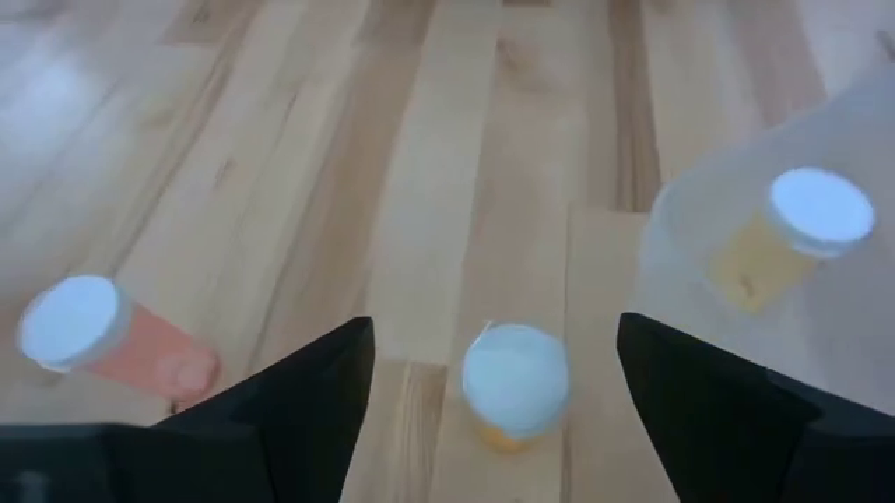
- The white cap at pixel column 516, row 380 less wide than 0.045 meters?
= Yes.
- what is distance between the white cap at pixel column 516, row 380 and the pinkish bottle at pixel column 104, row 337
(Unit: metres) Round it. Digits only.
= 0.11
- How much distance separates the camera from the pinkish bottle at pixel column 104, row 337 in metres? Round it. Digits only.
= 0.12
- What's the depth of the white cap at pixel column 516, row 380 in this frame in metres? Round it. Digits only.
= 0.11
